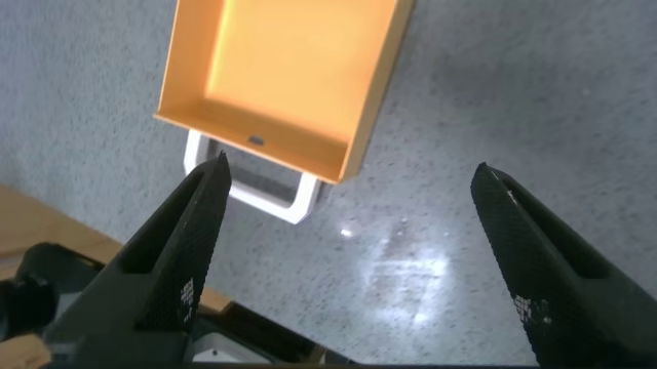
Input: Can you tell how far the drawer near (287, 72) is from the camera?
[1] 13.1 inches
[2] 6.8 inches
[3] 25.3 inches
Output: 1
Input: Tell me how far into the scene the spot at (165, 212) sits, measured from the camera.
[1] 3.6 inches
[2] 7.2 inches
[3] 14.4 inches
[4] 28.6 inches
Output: 1
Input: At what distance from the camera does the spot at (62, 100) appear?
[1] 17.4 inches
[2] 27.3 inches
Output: 1
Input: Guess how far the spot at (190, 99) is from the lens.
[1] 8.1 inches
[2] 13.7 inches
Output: 2
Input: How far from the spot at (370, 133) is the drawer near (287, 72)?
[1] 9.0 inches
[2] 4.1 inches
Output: 2
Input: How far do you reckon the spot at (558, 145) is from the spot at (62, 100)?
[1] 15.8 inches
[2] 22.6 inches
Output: 2
